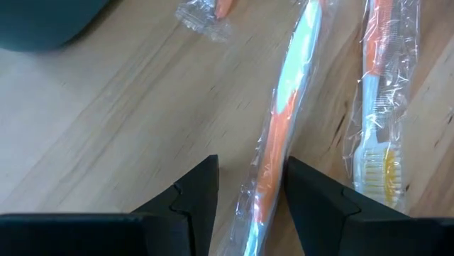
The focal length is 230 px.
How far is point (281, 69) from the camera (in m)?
0.125
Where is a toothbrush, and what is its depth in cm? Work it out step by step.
Pixel: (292, 84)
Edge pixels: (270, 124), (292, 130)
Apparent span = sqrt((292 - 270)^2 + (130 - 124)^2) = 23 px
Physical span: about 1.2 cm
Depth = focal length * physical span / apparent span = 230 * 1.2 / 23 = 12.0 cm
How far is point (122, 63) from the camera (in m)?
0.123
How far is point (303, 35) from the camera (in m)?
0.125
